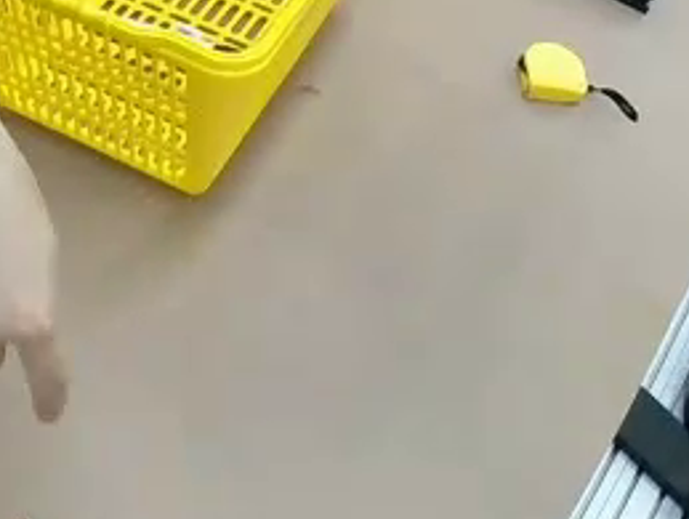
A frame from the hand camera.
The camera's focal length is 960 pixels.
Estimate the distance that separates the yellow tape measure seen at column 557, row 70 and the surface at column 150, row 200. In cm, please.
Around 39.0 centimetres.
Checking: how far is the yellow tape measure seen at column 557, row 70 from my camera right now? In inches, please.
The yellow tape measure seen at column 557, row 70 sits about 33.7 inches away.
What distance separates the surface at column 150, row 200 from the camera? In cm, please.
Close to 71.4 centimetres.
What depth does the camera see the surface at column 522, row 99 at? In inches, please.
Roughly 33.7 inches.
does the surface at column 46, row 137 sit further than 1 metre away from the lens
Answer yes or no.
No
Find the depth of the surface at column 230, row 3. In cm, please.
83.4 centimetres, roughly.
